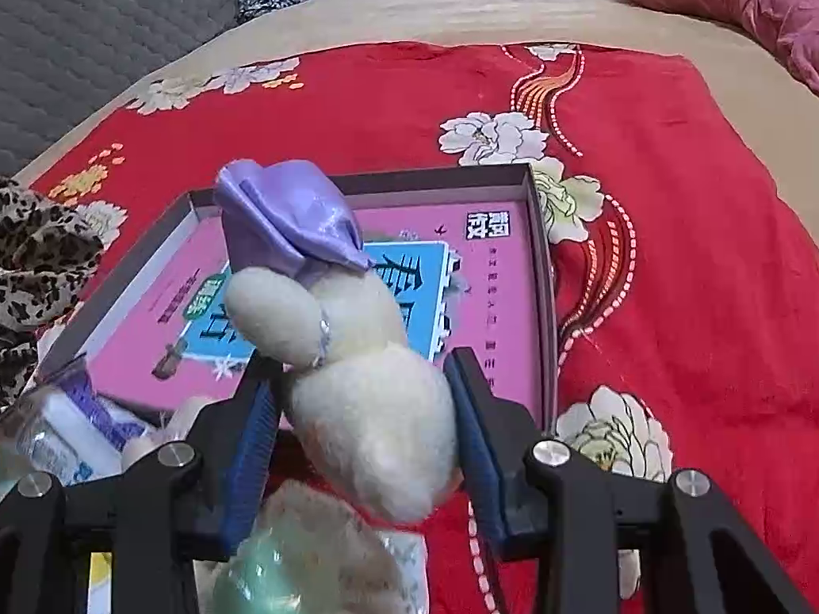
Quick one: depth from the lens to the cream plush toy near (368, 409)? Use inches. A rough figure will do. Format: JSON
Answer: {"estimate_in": 4}
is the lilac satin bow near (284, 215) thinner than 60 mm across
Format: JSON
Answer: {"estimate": true}
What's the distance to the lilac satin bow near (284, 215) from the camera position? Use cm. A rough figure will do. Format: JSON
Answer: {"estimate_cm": 11}
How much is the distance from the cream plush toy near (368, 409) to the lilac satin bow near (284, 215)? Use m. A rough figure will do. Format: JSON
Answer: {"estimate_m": 0.05}
